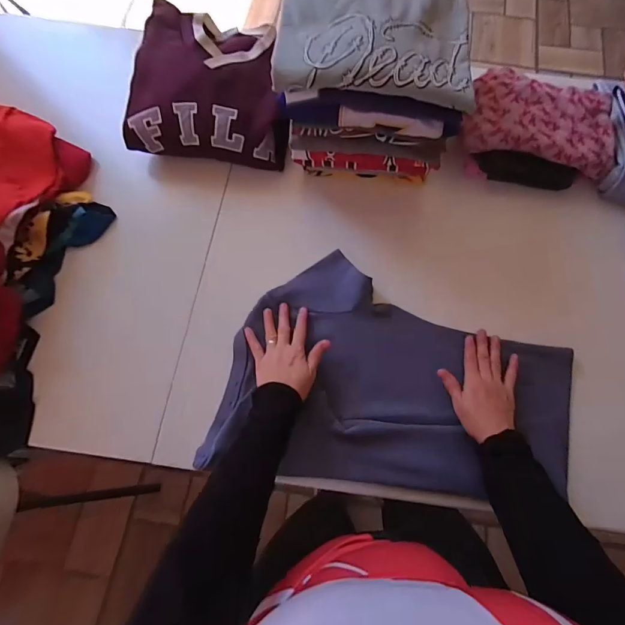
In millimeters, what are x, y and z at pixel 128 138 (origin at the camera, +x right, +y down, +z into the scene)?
(-288, -277, 600)

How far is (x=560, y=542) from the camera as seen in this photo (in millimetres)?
377

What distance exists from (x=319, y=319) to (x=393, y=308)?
11.3 centimetres

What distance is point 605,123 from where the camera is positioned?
1.702 ft

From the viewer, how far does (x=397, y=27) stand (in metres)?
0.402

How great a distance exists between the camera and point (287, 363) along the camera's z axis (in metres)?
0.504

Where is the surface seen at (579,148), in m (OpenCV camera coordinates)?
(0.410, -0.251, 0.516)

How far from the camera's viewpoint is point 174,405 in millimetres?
569

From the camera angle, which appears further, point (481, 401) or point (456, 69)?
point (481, 401)

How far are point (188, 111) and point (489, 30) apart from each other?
5.121ft

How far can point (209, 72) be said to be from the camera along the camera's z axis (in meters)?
0.567

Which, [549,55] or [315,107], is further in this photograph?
[549,55]

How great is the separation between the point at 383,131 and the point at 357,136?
1.51 inches

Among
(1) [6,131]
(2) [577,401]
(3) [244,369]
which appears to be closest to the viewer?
(3) [244,369]

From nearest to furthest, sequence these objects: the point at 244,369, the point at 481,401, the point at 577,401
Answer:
the point at 481,401 → the point at 244,369 → the point at 577,401

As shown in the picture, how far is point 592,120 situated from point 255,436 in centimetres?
66.6

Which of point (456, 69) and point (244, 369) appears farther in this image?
point (244, 369)

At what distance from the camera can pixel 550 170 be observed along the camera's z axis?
53.2 centimetres

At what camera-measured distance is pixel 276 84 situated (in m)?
0.411

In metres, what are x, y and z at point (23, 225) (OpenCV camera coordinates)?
(-0.413, -0.129, 0.572)

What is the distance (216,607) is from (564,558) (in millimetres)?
330

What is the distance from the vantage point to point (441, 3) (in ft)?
1.419

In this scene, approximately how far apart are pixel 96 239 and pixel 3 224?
11.1cm
